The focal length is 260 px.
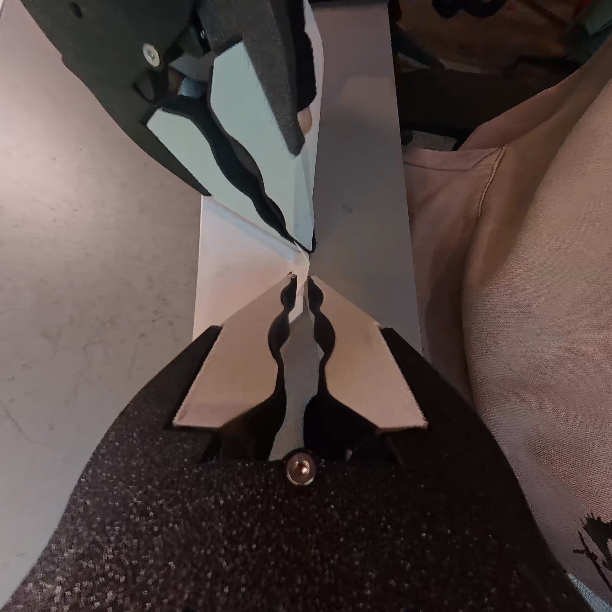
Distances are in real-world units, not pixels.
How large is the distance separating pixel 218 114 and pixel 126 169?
0.106m

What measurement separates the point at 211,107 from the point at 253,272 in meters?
0.088

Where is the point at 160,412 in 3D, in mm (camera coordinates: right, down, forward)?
(-38, 28, 67)

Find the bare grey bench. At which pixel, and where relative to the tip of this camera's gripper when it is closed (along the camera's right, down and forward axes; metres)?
[83,265], offset (-0.134, -0.010, 0.002)

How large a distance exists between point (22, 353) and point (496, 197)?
328 mm

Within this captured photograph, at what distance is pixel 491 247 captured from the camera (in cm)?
18.5

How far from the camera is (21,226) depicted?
154mm

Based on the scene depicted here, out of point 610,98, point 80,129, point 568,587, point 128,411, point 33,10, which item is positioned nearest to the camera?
point 568,587

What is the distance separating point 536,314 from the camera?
0.515 ft

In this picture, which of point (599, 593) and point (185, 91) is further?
point (599, 593)

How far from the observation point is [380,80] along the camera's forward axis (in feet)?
0.750

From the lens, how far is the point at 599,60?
18.6cm

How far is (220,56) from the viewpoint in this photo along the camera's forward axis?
9.3cm

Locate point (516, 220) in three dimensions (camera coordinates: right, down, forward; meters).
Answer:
(0.147, -0.060, 0.180)

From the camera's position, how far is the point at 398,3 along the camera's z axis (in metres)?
1.203

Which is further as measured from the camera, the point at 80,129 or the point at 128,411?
the point at 80,129

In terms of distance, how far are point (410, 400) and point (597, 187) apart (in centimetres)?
17.9

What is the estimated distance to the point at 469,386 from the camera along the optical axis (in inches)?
7.46
